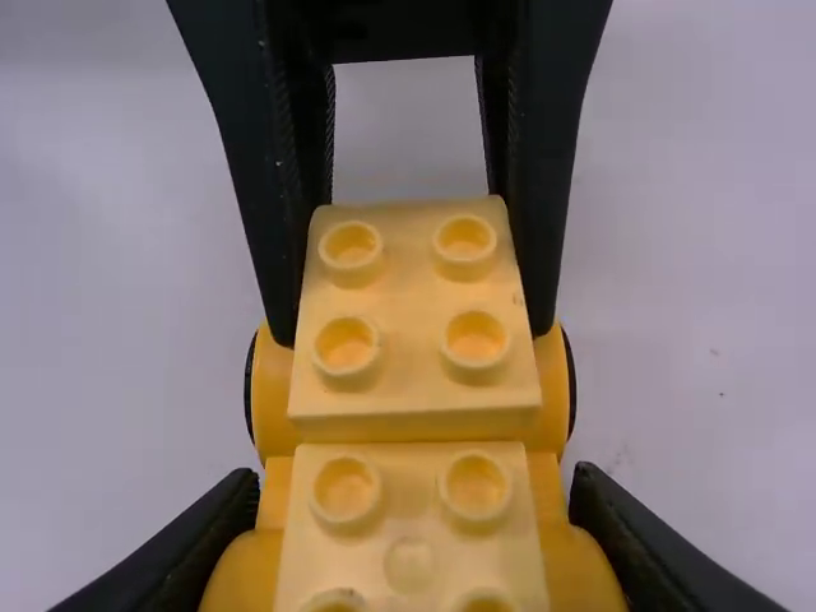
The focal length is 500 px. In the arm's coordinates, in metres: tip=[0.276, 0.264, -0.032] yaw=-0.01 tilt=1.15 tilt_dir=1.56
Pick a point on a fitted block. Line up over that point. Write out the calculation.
Fitted block: pixel (406, 528)
Going straight down, the gripper lands at: (413, 495)
Gap right in the picture: about -0.001 m
Gap up in the picture: about -0.017 m
Picture right, in the arm's axes = (cos(yaw), sin(yaw)) = (cos(-0.01), sin(-0.01)) = (1.000, -0.010)
Picture up, in the arm's axes = (-sin(yaw), cos(yaw)) = (0.010, 1.000)
Move = gap right * picture right + gap up * picture up = -0.001 * (1.000, -0.010) + (-0.017) * (0.010, 1.000) = (-0.001, -0.017) m
Goal = tip + move = (0.276, 0.264) + (-0.001, -0.017) = (0.275, 0.247) m
Length of the move = sqrt((-0.001)^2 + (-0.017)^2) = 0.017 m
Lined up before the move (within 0.02 m)? 0.017 < 0.02, so yes
